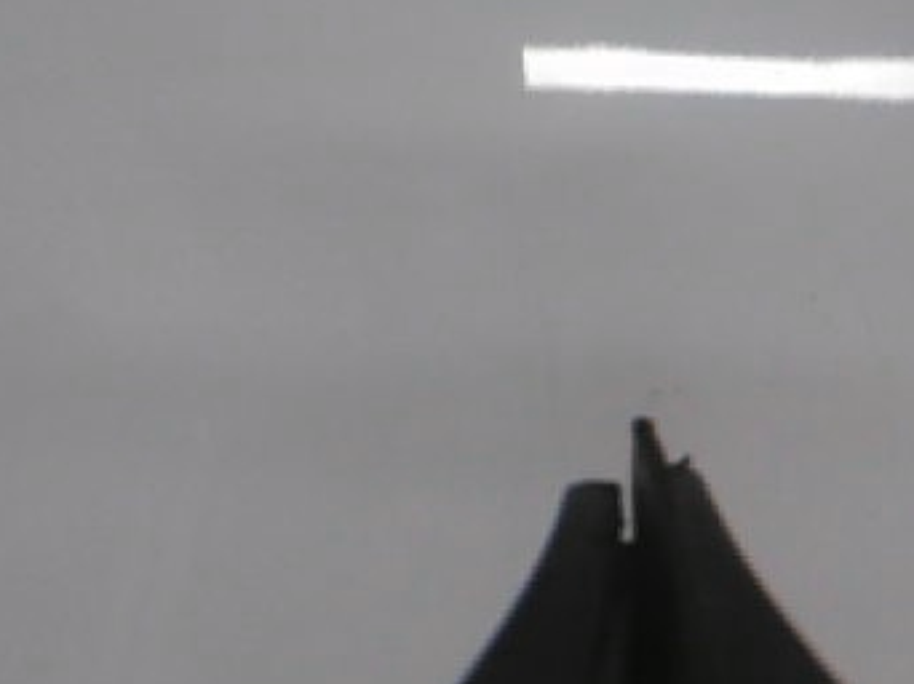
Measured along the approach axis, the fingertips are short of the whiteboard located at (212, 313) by 10.0 inches.
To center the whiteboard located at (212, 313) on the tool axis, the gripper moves 4.9 inches to the left and 3.6 inches down.
